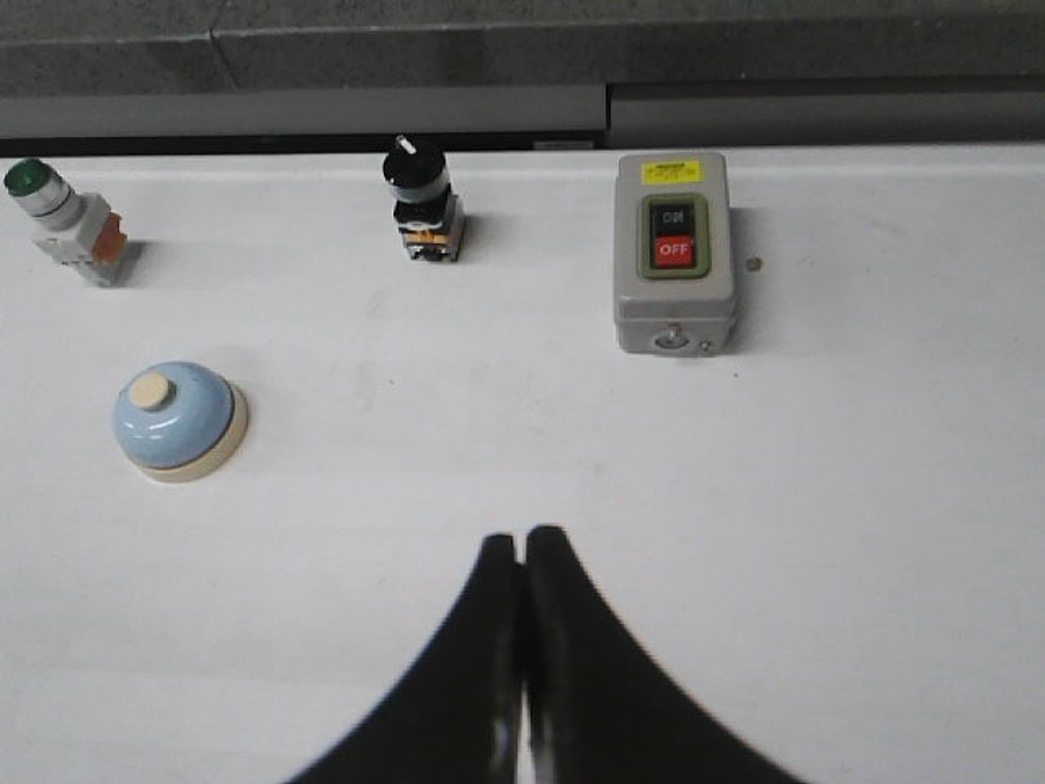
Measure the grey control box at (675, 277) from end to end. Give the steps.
True size ≈ 10.8 cm
Edges: (675, 152), (675, 355)
Apparent size = 355 − 152 = 203 px
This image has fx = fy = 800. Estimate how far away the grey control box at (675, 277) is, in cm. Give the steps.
Depth = focal length × true size / apparent size = 800 × 10.8 / 203 = 42.6 cm
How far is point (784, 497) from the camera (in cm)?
37.4
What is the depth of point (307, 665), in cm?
36.0
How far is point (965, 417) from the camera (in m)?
0.39
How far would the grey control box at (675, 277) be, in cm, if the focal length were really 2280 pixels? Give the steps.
Depth = focal length × true size / apparent size = 2280 × 10.8 / 203 = 121.3 cm
